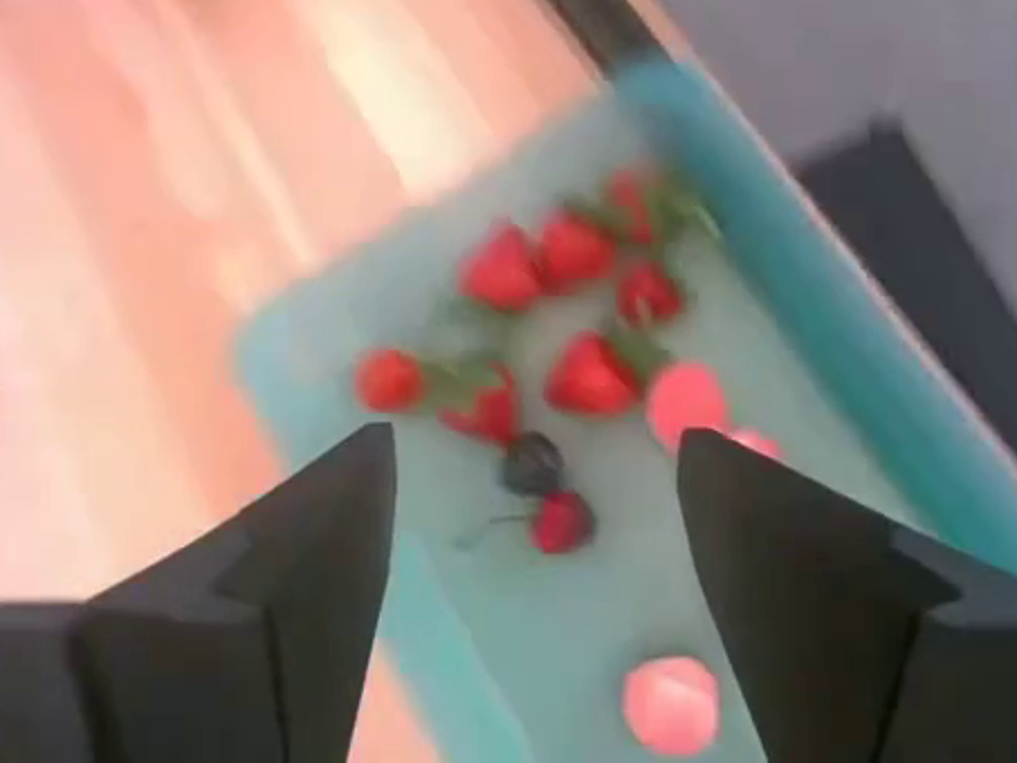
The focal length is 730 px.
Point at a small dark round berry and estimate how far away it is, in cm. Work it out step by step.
Location: (533, 467)
Opposite edges: (532, 431), (532, 494)
Apparent size = 494 - 431 = 63 px
True size ≈ 2.3 cm
Depth = focal length * true size / apparent size = 730 * 2.3 / 63 = 26.7 cm
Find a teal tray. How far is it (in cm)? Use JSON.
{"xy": [519, 629], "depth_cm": 27.0}
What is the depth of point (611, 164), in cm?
27.0
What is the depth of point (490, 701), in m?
0.267
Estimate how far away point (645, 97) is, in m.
0.255
